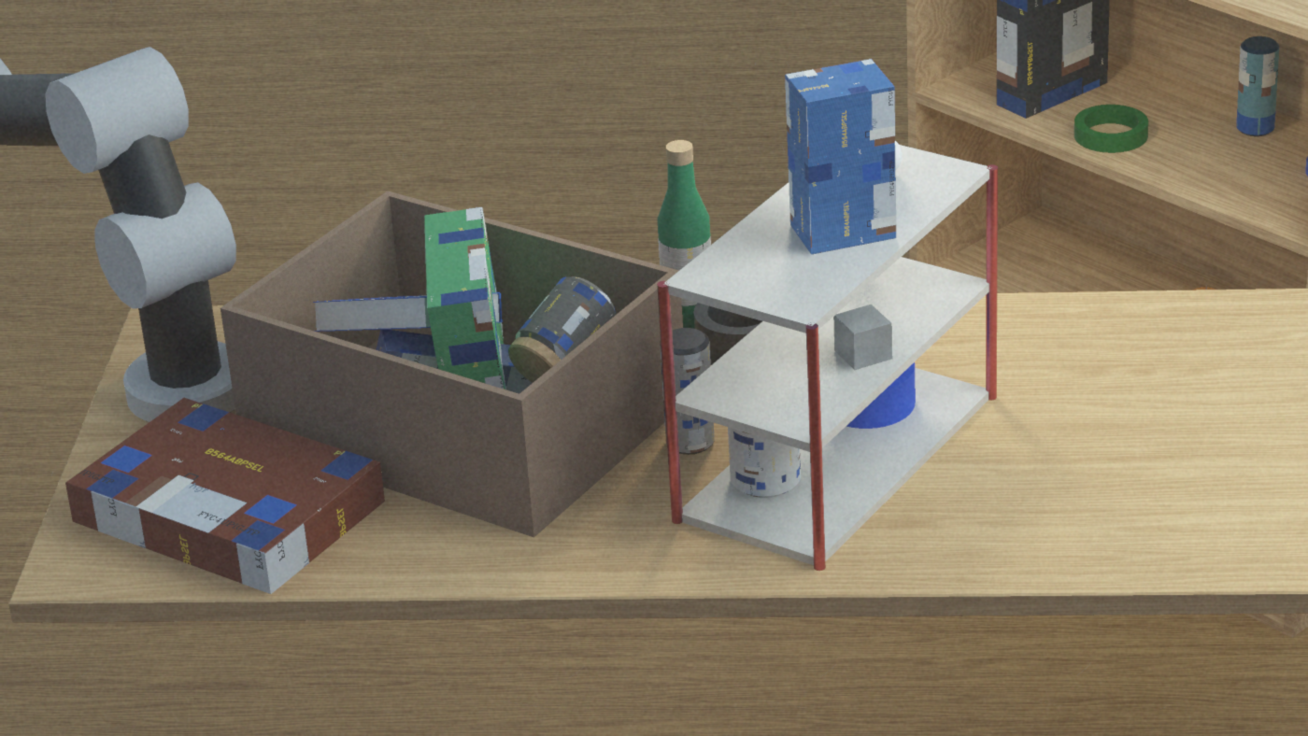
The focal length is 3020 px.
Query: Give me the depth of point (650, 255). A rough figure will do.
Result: 17 ft
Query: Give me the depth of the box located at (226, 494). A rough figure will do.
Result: 10 ft
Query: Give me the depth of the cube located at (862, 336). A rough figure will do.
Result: 10 ft
